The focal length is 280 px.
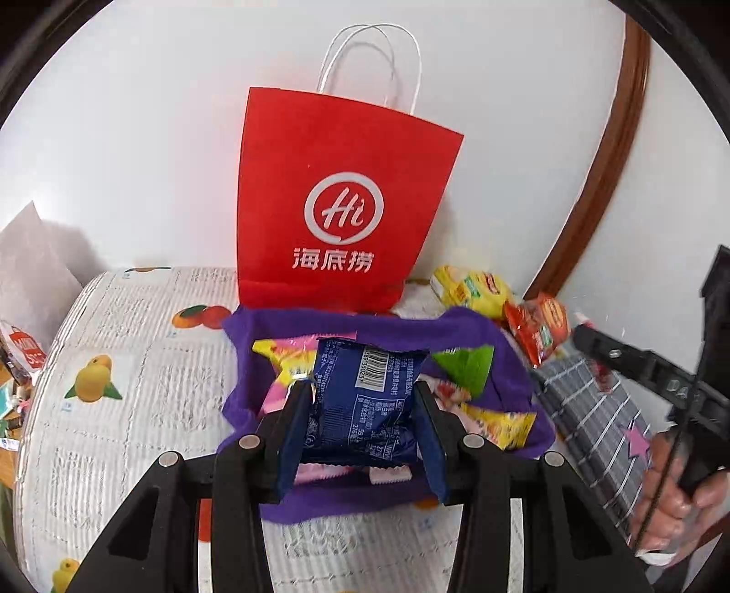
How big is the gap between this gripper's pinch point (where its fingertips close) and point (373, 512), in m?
0.150

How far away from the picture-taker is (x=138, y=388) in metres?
0.219

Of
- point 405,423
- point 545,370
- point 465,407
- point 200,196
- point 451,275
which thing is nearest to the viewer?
point 405,423

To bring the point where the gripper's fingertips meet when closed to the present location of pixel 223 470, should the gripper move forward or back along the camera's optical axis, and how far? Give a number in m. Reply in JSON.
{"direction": "back", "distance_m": 0.069}

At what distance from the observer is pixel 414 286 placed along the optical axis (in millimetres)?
501

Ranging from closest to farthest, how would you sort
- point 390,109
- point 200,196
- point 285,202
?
point 390,109 < point 285,202 < point 200,196

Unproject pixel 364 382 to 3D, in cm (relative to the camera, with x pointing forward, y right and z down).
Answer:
(11.7, 0.2, 2.8)

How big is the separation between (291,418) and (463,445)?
0.189 ft

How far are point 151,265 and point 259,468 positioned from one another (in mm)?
450

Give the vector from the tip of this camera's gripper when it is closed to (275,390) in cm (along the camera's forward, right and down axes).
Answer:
(9.1, -7.0, 2.7)

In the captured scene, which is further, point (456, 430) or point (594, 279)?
point (594, 279)

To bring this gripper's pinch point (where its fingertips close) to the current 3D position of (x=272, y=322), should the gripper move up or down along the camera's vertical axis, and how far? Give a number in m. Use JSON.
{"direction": "up", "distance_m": 0.028}

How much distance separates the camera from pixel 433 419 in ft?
0.294

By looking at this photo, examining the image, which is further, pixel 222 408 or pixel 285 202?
pixel 285 202

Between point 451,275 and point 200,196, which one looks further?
point 451,275

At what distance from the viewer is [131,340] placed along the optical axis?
257 millimetres

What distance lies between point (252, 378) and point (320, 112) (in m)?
0.252

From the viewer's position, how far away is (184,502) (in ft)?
0.175

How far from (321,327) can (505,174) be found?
42.1cm

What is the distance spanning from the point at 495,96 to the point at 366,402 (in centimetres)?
47.4

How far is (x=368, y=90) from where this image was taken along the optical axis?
27.8 centimetres

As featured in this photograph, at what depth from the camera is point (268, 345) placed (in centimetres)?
26.4

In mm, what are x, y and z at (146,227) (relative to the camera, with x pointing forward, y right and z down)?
(321, -328, -138)

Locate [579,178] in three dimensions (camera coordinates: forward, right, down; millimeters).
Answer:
(438, 506, -322)

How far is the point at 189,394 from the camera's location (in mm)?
239

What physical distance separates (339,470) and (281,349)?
4.65 inches

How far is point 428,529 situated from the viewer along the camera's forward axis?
19.3cm
